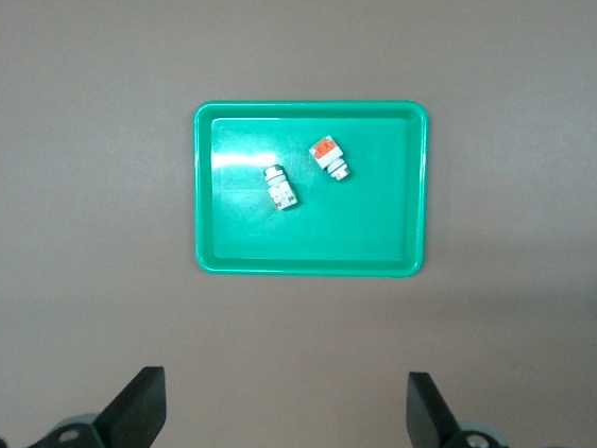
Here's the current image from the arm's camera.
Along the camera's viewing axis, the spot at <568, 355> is 61.5 centimeters out.
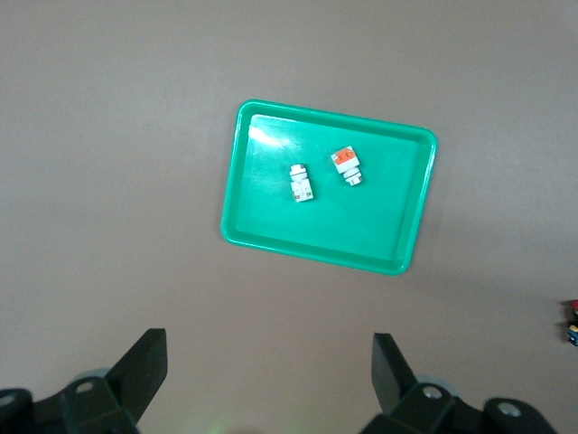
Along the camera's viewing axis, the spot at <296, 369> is 68.2 centimeters out.
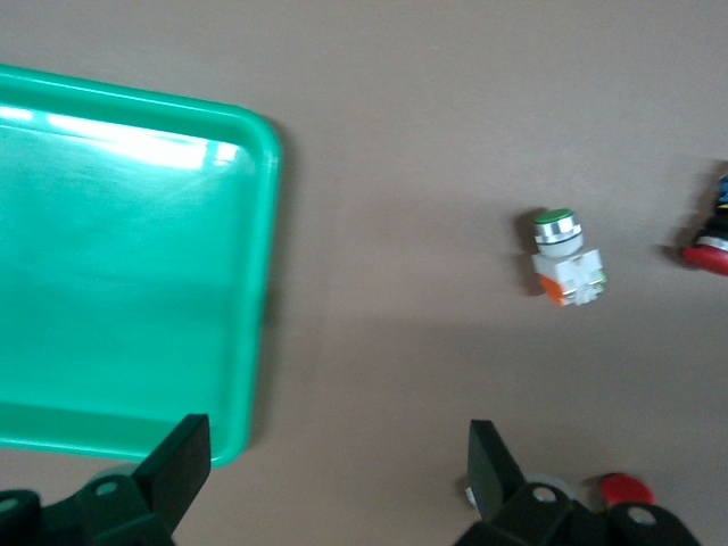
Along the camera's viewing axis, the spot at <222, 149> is 29.1 centimeters out.
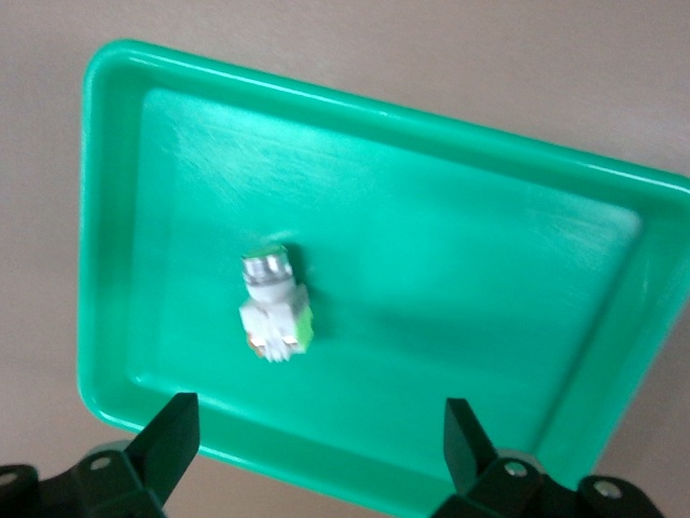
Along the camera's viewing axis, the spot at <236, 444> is 29.4 centimeters out.
